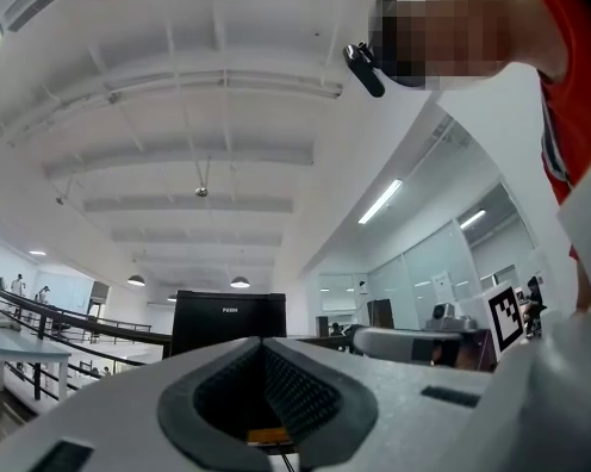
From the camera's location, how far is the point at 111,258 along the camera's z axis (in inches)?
152.95

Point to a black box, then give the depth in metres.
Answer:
(228,321), 0.570 metres

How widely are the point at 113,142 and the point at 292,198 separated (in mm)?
3620

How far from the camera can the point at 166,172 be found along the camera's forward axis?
2.775 metres

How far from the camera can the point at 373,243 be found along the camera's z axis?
4567 mm

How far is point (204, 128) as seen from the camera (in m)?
2.249

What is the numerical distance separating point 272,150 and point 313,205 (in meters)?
1.137

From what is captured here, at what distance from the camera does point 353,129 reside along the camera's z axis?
179.2 cm

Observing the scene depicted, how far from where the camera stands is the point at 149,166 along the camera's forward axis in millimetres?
2373

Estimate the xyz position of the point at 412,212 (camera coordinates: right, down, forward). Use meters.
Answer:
(2.333, -0.482, 3.403)

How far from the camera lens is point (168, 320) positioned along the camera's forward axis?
19.059ft

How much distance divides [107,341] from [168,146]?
7.601m

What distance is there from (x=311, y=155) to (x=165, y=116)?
235.9cm

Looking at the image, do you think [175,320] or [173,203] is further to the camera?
[173,203]

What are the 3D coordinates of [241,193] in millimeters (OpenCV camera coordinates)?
(-1127, -918, 3678)

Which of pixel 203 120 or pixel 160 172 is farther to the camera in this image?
pixel 160 172

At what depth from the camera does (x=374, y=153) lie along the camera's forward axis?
149.8 cm

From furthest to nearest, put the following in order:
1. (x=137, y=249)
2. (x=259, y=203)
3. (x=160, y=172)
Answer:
(x=137, y=249) → (x=259, y=203) → (x=160, y=172)
